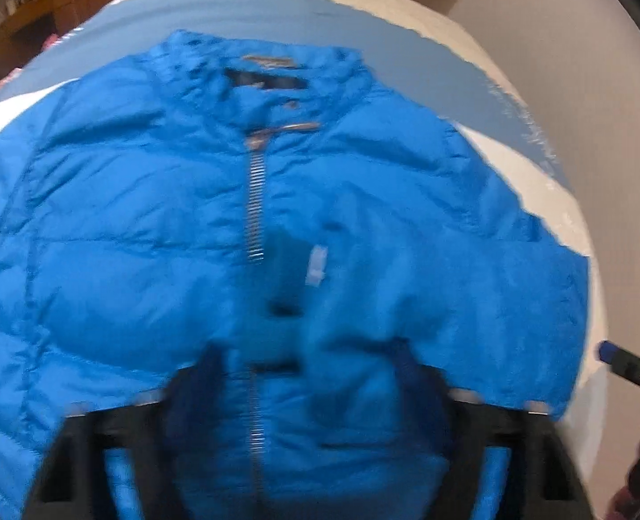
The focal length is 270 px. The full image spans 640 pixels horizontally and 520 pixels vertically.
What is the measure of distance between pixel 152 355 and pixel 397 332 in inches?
4.71

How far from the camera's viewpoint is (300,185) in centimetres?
15.1

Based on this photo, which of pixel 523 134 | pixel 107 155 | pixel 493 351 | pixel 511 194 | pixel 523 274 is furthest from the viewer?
pixel 523 134

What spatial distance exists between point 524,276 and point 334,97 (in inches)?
7.99

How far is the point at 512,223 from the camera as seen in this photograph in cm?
20.1

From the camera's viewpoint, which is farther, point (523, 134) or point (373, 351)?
point (523, 134)

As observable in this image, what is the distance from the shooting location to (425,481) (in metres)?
0.105

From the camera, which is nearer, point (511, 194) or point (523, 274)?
point (523, 274)

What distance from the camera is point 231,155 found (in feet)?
0.476

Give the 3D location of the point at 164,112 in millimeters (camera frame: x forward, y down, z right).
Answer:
(134, -94, -96)

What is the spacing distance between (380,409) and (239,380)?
0.228ft

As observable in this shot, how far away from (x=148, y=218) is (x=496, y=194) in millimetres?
264

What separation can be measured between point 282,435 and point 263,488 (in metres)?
0.031

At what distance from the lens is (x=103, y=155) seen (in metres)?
0.118

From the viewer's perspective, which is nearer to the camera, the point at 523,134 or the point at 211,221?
the point at 211,221

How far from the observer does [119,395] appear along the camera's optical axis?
0.085 meters

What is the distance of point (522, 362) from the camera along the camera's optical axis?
0.153 metres

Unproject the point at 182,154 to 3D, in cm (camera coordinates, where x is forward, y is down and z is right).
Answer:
(13.5, -6.1, -7.8)

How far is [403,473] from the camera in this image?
0.105 m

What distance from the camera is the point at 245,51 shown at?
0.178m

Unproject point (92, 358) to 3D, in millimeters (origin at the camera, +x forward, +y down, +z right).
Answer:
(87, 45, -104)

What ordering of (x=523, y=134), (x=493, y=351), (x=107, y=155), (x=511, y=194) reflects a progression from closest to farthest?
(x=107, y=155)
(x=493, y=351)
(x=511, y=194)
(x=523, y=134)

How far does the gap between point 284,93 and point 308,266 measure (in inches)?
5.01
